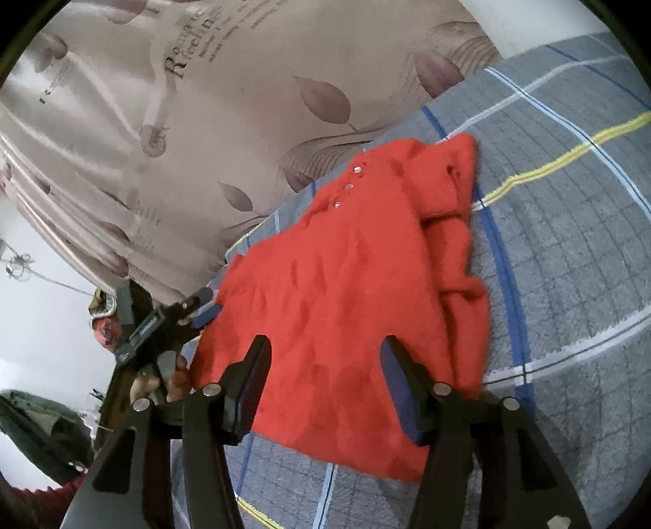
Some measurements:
* **the point at <337, 104> depth (from camera) (cm):** 27.0
* **the point at <261, 172> distance to camera (cm):** 40.7
* **the point at <291, 61> camera range (cm):** 21.9
* **the point at <419, 457>/the point at <257, 263> closer to camera:** point at <419, 457>
* **viewer distance to the point at <479, 113> (cm):** 17.0
* **the point at <263, 145> z-depth (cm):** 35.1
